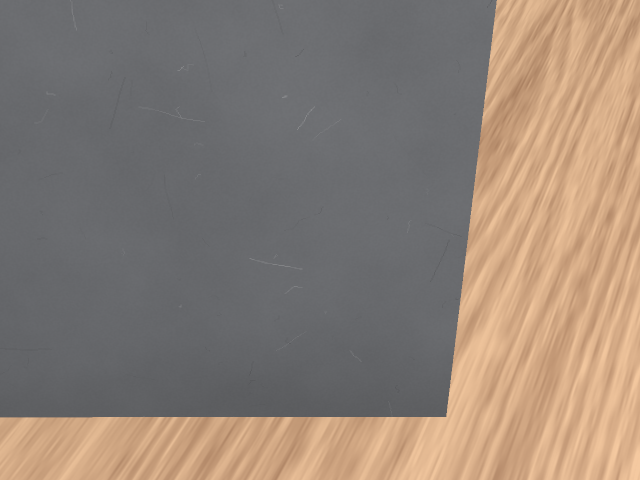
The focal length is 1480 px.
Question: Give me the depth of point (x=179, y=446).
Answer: 49.8 cm

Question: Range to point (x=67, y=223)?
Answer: 46.6 cm

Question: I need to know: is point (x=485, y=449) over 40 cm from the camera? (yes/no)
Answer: yes

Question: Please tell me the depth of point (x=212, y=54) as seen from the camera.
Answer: 43.7 cm

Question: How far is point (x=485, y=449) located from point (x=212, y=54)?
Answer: 16.7 cm

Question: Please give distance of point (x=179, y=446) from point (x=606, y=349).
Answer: 16.8 cm

